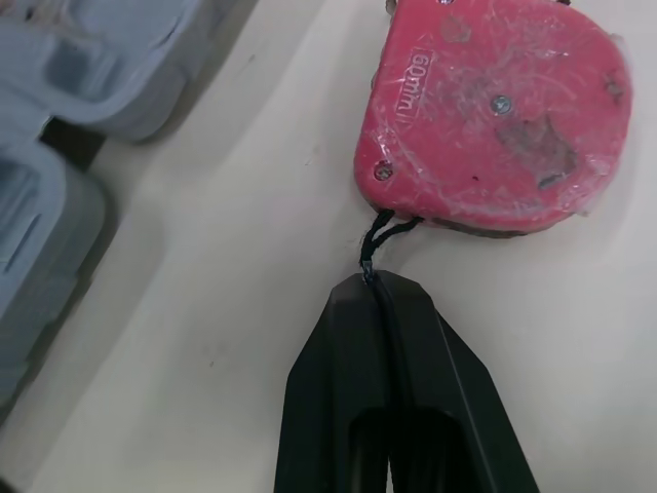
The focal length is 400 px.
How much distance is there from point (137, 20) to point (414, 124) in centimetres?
9.0

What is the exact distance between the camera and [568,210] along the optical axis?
8.6 cm

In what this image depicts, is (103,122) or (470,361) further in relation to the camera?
(103,122)

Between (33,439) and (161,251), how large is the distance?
0.06 m

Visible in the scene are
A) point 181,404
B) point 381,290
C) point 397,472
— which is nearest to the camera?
point 397,472

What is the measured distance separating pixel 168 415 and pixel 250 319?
1.36 inches

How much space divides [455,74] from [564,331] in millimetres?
66

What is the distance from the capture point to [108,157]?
12.1 centimetres

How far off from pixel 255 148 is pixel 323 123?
2.1 cm

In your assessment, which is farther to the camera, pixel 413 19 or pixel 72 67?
pixel 72 67

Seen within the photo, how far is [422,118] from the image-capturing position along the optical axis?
86 millimetres

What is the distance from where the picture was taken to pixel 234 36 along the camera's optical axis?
0.12 meters

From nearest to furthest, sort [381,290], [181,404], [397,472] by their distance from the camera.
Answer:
[397,472] → [381,290] → [181,404]

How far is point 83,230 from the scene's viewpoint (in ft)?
0.34

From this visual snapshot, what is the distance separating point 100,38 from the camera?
0.12 meters

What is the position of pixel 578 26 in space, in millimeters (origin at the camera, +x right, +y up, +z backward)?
(54, 48, -87)

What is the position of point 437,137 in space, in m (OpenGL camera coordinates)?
(0.023, 0.023, -0.085)

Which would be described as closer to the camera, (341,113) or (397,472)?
(397,472)

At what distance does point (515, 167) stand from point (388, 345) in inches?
1.83

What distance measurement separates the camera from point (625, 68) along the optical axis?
8.6 centimetres

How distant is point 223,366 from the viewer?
0.355 ft

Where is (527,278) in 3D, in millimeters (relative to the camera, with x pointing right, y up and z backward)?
(49, -8, -100)

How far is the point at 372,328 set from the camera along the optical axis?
70 mm
